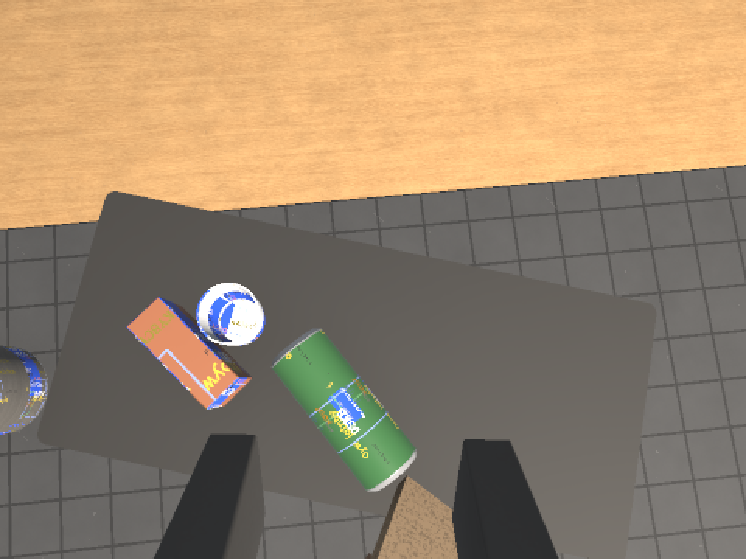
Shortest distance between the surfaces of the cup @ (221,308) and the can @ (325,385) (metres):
0.024 metres
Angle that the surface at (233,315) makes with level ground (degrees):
1 deg
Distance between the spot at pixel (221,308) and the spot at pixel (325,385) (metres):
0.121 metres
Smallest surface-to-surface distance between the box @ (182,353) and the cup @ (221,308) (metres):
0.004 metres
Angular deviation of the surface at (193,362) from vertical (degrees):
90 deg
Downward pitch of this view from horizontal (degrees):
79 deg
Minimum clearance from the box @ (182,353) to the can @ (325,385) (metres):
0.021 metres
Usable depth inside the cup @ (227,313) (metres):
0.061 metres
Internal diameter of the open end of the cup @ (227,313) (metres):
0.045 metres
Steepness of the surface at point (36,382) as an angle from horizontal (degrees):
90 deg
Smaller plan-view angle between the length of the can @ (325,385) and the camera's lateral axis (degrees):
51 deg
